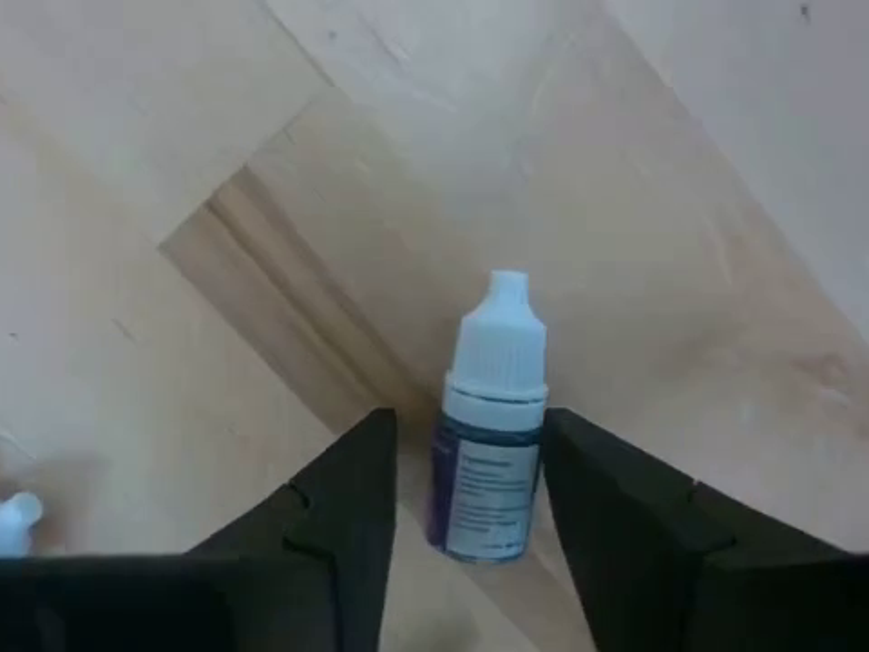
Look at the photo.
What's the bottle at (487, 435)'s width? Around 17 mm
Would you mind estimating how wide the white cap at (498, 355) is? Around 15 mm
The bottle at (487, 435) length? Around 50 mm
Please tell me the depth of the bottle at (487, 435) as seen from the camera. Around 96 mm
what is distance of the white cap at (498, 355) to the camera Around 98 mm
